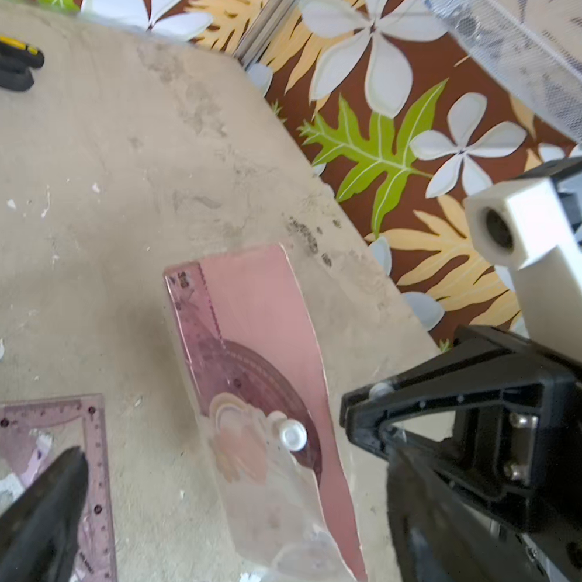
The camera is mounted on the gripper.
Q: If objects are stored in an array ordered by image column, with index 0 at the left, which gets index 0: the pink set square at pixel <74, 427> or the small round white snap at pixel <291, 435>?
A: the pink set square
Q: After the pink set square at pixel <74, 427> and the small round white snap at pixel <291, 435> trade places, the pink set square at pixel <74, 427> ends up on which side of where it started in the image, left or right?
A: right
